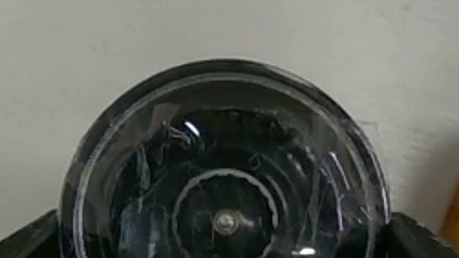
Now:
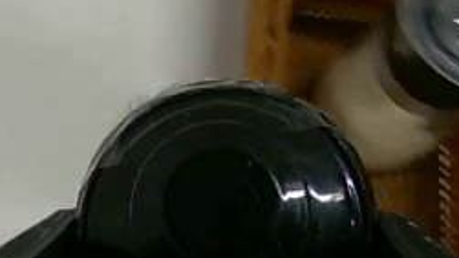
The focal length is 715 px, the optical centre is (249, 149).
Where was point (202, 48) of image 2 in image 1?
out of view
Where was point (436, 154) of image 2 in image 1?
out of view
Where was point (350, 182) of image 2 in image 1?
moved
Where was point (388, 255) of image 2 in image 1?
on the gripper
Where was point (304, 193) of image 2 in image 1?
moved
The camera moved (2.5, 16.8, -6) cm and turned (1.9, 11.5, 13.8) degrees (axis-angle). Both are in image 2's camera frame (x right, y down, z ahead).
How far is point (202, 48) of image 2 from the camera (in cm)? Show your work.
Same point in image 1: out of view, so can't triangulate
Depth by eye ≈ 36.3 cm
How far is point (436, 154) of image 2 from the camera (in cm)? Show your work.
Same point in image 1: out of view, so can't triangulate
Depth by eye ≈ 35.9 cm
